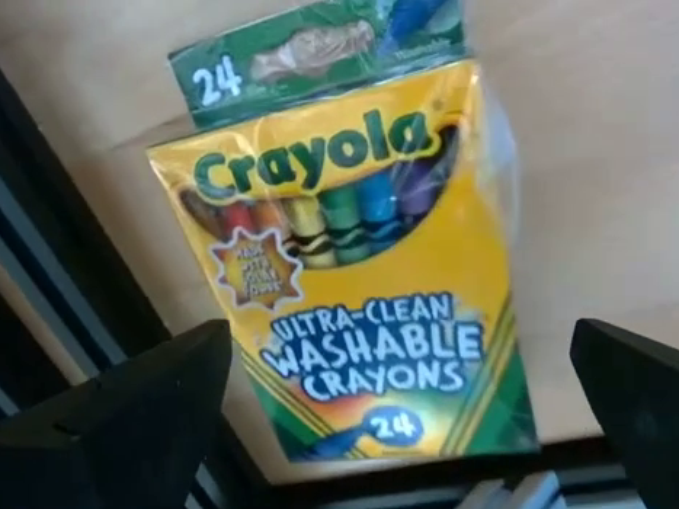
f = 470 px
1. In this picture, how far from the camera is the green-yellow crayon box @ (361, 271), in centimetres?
Approx. 11.0 centimetres.
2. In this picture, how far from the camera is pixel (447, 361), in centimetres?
Approx. 11.4 centimetres.
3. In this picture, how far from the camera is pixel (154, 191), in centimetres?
Approx. 14.6 centimetres.
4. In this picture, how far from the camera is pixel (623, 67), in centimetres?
Approx. 10.6 centimetres.
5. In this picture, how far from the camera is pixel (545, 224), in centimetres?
Approx. 12.7 centimetres.
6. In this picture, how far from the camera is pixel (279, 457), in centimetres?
Approx. 18.9 centimetres.
